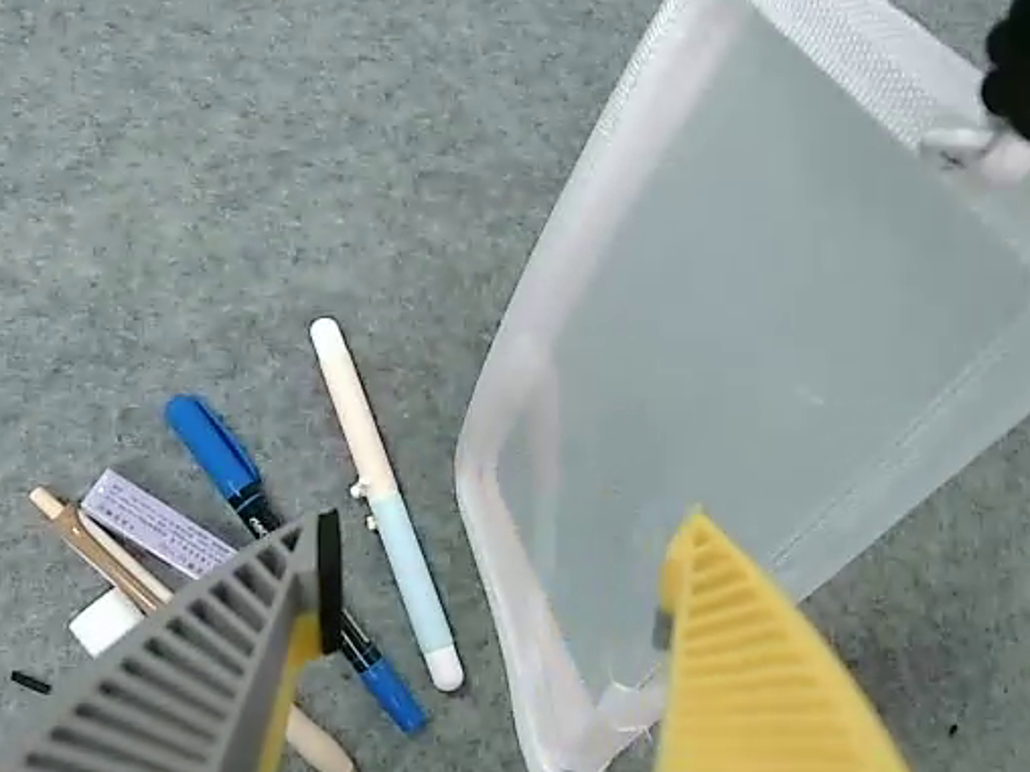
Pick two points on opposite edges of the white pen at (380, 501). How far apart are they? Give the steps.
True size ~ 14.2 cm
Opposite edges: (314, 320), (449, 690)
Apparent size = sqrt((449 - 314)**2 + (690 - 320)**2) = 394 px
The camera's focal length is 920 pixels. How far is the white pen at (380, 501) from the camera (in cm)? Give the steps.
Depth = focal length * true size / apparent size = 920 * 14.2 / 394 = 33.2 cm
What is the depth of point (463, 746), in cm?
31.7
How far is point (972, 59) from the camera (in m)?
0.512
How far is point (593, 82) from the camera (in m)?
0.431
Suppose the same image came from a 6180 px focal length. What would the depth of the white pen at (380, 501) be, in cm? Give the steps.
Depth = focal length * true size / apparent size = 6180 * 14.2 / 394 = 222.7 cm
